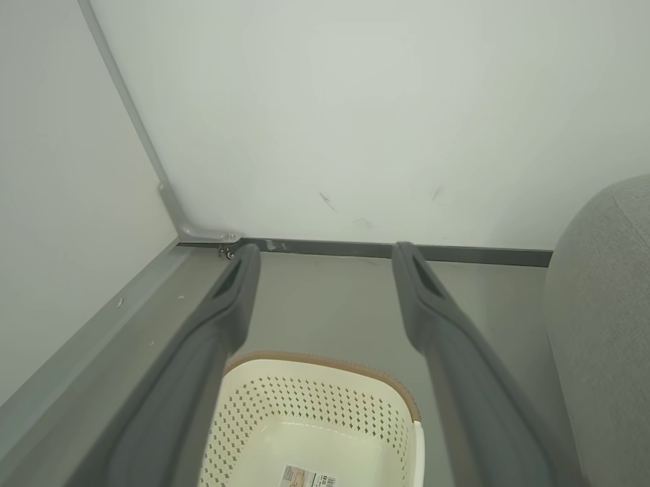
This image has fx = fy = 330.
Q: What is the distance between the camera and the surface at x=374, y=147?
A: In this image, the depth of the surface at x=374, y=147 is roughly 75.4 centimetres.
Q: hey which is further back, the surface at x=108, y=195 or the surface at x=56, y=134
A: Of the pair the surface at x=108, y=195 and the surface at x=56, y=134, the one farther out is the surface at x=108, y=195.
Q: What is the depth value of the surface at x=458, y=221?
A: The photo places the surface at x=458, y=221 at a depth of 80.5 centimetres.
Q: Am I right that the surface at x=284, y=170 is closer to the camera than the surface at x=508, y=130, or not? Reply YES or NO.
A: NO
